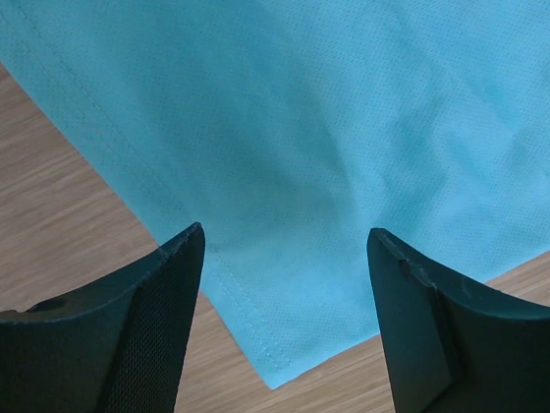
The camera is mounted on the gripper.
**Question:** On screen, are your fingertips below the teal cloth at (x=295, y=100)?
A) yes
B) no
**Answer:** A) yes

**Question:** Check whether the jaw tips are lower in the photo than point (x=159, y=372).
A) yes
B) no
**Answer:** B) no

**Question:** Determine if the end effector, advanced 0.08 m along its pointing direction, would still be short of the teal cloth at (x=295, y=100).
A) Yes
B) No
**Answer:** B) No

